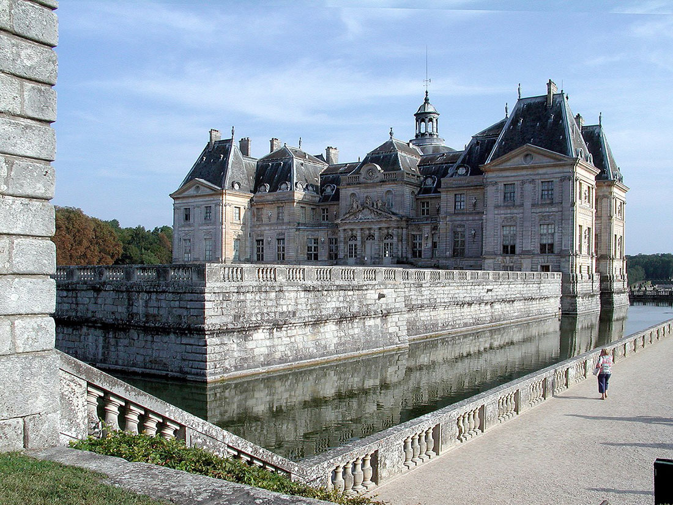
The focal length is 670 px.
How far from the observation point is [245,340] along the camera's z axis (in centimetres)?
1983

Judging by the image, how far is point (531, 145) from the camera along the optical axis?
48219 mm

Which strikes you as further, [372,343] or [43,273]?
[372,343]

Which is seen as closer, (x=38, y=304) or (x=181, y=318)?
(x=38, y=304)

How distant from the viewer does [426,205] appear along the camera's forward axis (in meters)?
58.1

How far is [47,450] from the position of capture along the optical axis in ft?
20.4

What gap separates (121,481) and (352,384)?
15000 millimetres

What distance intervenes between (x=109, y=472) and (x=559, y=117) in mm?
48995

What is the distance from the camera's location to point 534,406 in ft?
45.1

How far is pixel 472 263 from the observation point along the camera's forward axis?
52875 mm

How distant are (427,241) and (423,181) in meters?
6.17

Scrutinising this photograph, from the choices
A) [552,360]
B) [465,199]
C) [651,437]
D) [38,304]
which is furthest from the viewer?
[465,199]

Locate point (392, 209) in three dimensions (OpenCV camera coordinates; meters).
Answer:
(4.74, -3.65, 56.78)

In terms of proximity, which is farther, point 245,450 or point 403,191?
point 403,191

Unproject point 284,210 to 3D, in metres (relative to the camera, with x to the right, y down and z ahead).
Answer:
(-4.82, -3.92, 61.84)

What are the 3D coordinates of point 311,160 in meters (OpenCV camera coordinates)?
(-2.46, -8.92, 65.00)

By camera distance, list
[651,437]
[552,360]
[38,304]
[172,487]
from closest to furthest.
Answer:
[172,487] → [38,304] → [651,437] → [552,360]

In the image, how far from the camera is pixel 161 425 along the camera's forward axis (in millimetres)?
7449

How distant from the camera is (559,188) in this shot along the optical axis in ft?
157

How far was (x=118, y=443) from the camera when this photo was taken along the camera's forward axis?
6.57 m

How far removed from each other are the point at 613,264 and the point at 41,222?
57.3 m

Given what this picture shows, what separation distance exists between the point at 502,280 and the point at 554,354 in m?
11.7

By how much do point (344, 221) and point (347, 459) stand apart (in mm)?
51013
